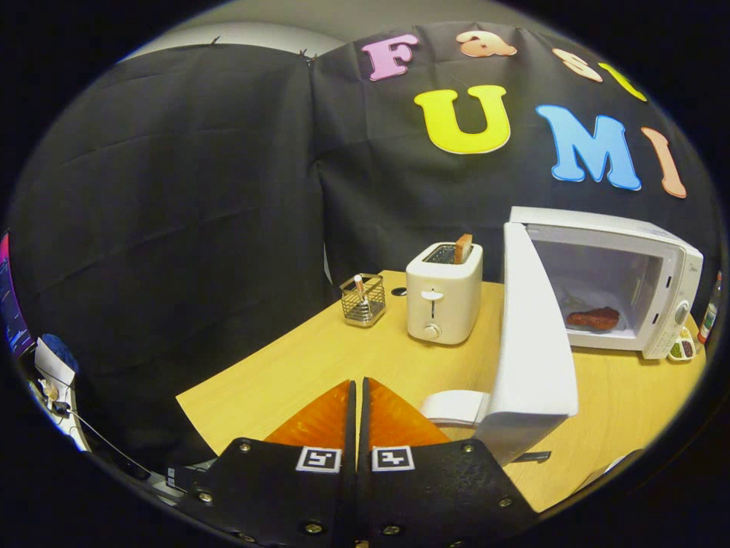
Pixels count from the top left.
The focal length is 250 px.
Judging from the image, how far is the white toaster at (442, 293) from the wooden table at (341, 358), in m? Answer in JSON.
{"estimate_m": 0.225}
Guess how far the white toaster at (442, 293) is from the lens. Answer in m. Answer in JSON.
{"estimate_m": 0.382}
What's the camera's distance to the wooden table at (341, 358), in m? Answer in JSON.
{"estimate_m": 0.433}
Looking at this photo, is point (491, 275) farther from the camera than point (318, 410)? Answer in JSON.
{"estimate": true}
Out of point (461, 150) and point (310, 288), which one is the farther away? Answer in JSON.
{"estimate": "point (310, 288)"}
